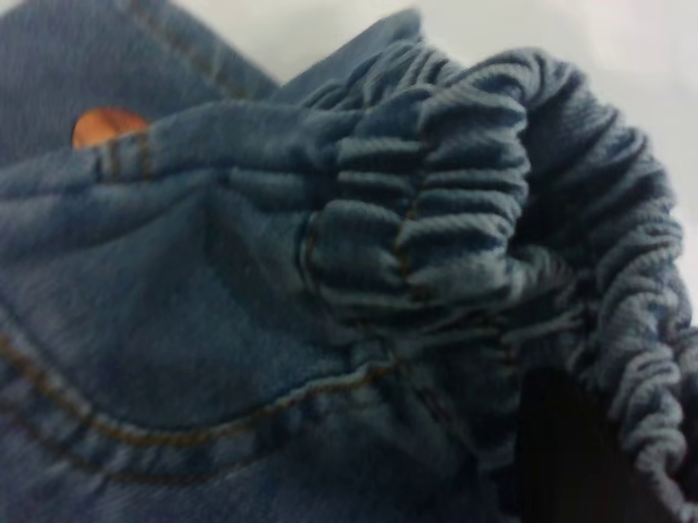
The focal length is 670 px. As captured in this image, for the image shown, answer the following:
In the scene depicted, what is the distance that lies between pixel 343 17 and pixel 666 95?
211mm

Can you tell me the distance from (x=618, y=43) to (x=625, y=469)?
0.336 meters

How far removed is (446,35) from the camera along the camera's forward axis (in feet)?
0.992

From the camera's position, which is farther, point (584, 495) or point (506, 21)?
point (506, 21)

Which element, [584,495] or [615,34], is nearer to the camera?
[584,495]

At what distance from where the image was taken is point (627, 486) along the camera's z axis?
3.53 inches

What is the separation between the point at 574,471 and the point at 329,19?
0.223 meters

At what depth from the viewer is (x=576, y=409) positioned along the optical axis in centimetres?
11.0

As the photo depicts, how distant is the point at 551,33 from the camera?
0.343 m

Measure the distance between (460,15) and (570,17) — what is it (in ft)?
0.262

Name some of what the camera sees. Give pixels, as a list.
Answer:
- gathered waistband (479,228)

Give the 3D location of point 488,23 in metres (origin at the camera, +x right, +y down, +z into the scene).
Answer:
(0.062, -0.117, 0.319)

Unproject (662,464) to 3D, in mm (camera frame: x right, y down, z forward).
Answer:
(48, 31, 105)

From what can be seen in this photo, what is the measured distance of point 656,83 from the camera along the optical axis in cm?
37.9

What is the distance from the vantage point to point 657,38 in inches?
15.42

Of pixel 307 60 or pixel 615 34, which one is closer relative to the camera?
pixel 307 60

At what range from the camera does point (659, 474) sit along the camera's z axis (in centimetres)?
10.6

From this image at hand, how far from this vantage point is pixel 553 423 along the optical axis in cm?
10.6
